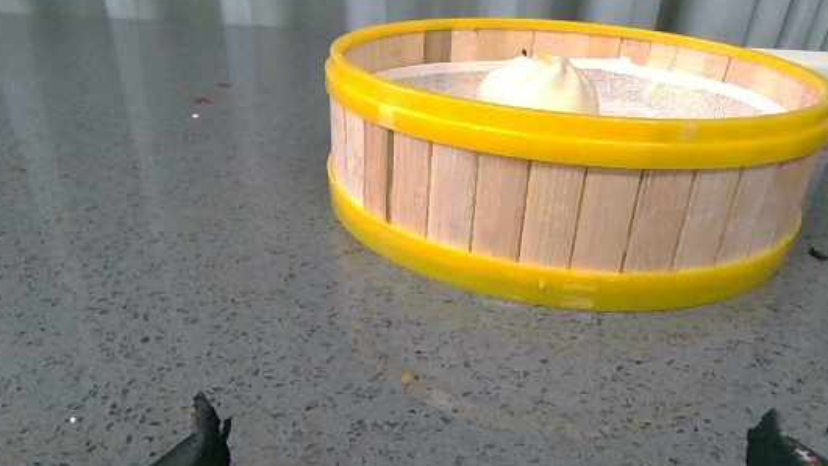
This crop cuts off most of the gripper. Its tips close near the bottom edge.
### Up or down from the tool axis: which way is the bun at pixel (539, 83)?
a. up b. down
a

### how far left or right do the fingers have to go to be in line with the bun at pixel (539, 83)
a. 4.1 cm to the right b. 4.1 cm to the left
a

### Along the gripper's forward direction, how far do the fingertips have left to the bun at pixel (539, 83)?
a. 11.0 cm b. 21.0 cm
b

